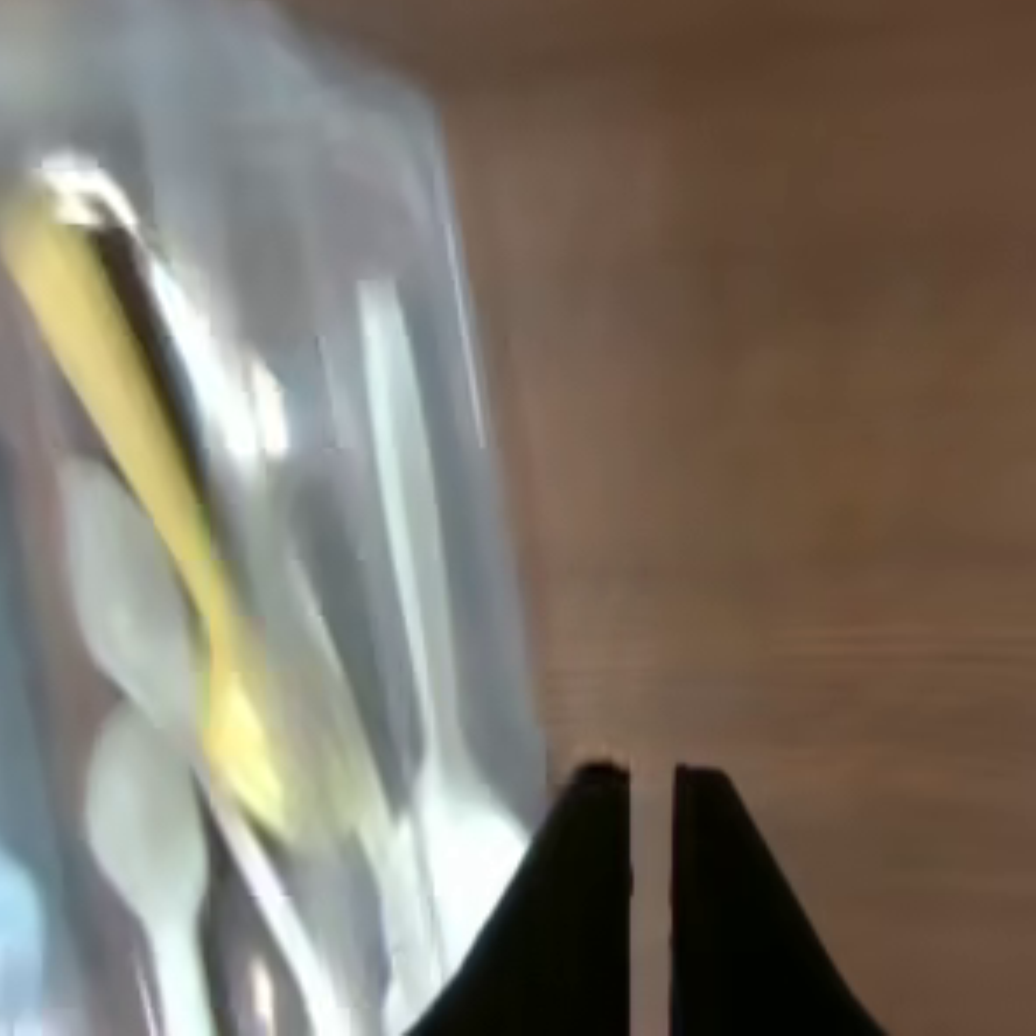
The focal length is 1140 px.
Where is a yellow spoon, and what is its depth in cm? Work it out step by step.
Location: (47, 250)
Endpoints: (24, 187), (290, 838)
Size in the image = √((290 − 24)² + (838 − 187)²) = 703 px
Physical size ≈ 16.4 cm
Distance = focal length × physical size ÷ size in the image = 1140 × 16.4 ÷ 703 = 26.6 cm
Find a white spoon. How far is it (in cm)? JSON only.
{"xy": [141, 824], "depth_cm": 27.2}
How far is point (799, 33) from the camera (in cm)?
21.8
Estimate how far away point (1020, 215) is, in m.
0.211
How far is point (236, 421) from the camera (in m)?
0.256
